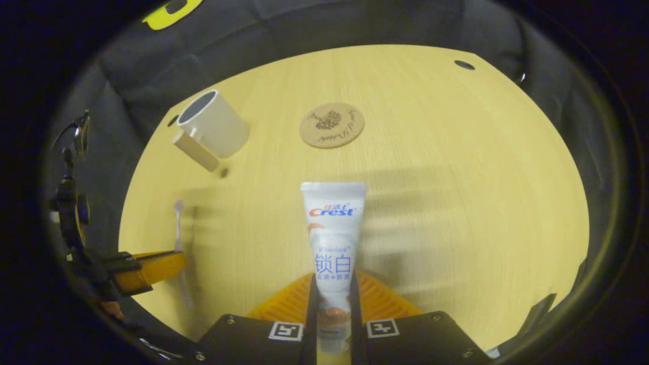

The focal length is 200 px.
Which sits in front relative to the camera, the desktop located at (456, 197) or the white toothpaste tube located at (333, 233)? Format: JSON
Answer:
{"answer": "white toothpaste tube"}
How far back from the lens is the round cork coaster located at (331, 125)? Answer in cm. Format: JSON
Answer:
{"answer_cm": 24.3}
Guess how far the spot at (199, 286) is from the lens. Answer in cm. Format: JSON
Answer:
{"answer_cm": 17.7}
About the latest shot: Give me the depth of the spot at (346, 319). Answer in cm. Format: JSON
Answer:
{"answer_cm": 10.4}
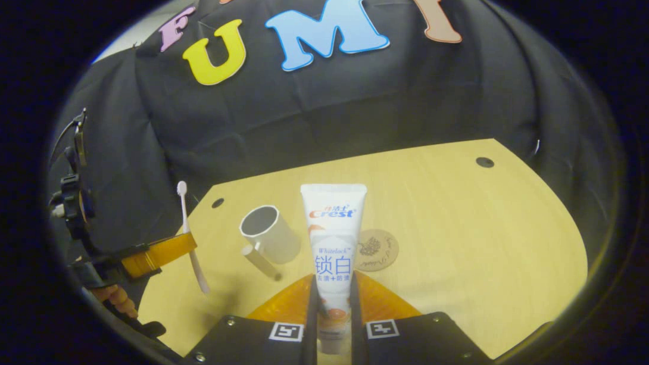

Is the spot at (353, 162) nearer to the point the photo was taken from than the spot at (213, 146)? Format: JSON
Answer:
{"answer": true}
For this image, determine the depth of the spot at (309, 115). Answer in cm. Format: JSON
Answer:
{"answer_cm": 61.6}
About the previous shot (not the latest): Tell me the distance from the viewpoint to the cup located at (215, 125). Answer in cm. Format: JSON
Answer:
{"answer_cm": 21.2}
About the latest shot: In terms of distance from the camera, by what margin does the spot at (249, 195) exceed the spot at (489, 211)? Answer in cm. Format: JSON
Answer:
{"answer_cm": 31.9}
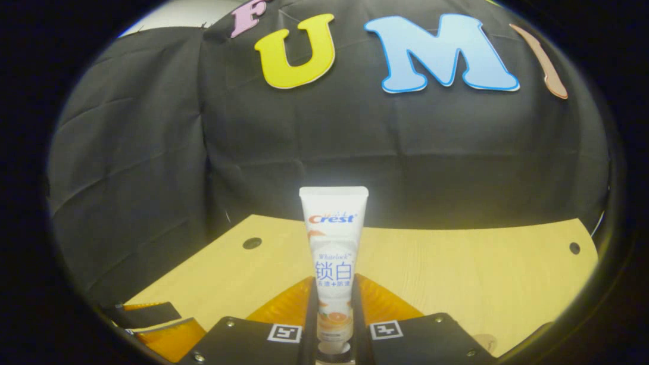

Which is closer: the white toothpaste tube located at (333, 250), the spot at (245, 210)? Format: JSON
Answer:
{"answer": "white toothpaste tube located at (333, 250)"}
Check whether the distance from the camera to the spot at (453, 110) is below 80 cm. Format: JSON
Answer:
{"answer": true}
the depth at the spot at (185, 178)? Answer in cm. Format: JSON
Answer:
{"answer_cm": 74.8}
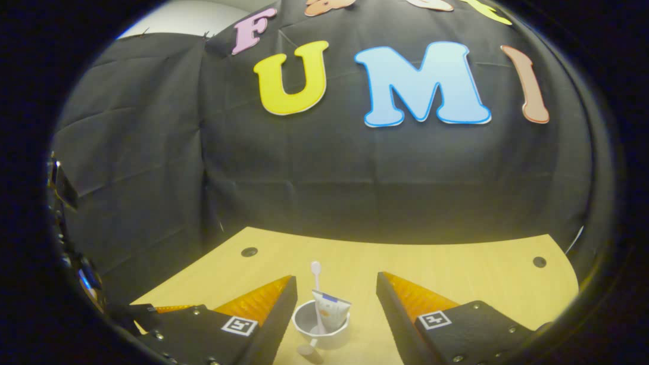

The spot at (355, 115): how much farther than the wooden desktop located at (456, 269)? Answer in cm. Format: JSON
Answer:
{"answer_cm": 21.9}
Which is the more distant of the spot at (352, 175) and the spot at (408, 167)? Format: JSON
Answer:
{"answer": "spot at (352, 175)"}
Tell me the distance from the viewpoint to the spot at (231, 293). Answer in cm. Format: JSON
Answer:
{"answer_cm": 33.0}
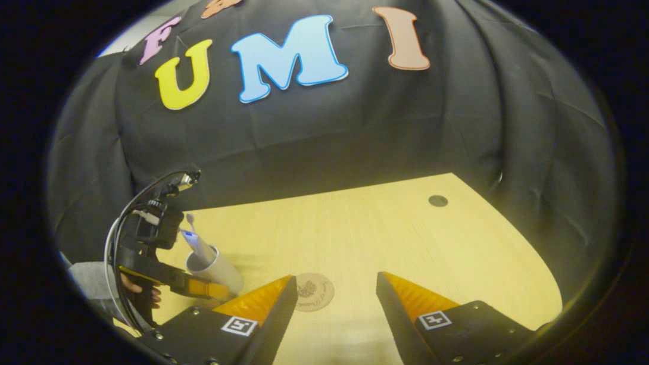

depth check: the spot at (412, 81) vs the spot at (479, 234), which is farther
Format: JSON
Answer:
{"answer": "spot at (412, 81)"}
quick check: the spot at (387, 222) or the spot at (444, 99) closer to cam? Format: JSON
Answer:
{"answer": "spot at (387, 222)"}
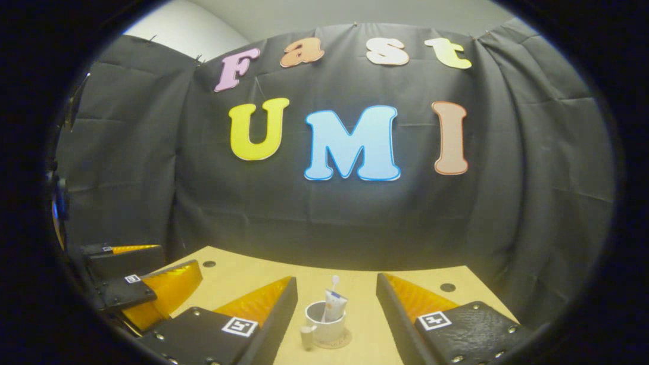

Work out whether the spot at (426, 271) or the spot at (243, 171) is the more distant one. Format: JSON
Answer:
{"answer": "spot at (243, 171)"}
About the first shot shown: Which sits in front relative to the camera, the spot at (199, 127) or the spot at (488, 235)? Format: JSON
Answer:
{"answer": "spot at (488, 235)"}
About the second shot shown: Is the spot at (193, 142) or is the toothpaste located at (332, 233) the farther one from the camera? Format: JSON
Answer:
{"answer": "spot at (193, 142)"}
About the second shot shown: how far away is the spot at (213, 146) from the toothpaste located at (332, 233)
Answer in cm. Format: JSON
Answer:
{"answer_cm": 83.8}
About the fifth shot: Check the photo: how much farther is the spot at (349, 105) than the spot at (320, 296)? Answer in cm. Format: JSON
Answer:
{"answer_cm": 26.7}
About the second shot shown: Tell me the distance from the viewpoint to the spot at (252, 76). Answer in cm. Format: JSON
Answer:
{"answer_cm": 56.1}
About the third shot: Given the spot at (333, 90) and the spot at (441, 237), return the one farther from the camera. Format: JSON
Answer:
{"answer": "spot at (333, 90)"}
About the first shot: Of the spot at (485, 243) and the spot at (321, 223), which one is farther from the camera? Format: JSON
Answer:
{"answer": "spot at (485, 243)"}
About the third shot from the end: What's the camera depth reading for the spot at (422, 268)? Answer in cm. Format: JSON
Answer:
{"answer_cm": 36.0}
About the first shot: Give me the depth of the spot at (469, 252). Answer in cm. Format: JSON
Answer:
{"answer_cm": 13.6}
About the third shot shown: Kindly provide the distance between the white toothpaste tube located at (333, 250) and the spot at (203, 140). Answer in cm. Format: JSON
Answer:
{"answer_cm": 96.8}
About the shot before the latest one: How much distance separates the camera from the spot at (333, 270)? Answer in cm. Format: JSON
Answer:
{"answer_cm": 31.4}
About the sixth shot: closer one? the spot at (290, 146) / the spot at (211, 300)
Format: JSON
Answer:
{"answer": "spot at (211, 300)"}
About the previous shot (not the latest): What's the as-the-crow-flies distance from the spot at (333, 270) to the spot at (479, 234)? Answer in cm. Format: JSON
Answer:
{"answer_cm": 32.2}
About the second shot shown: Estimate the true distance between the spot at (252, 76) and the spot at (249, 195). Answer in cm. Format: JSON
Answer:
{"answer_cm": 48.7}
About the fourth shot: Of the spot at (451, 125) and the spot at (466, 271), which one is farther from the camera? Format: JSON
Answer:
{"answer": "spot at (451, 125)"}
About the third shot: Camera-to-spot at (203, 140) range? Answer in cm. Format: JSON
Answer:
{"answer_cm": 79.9}
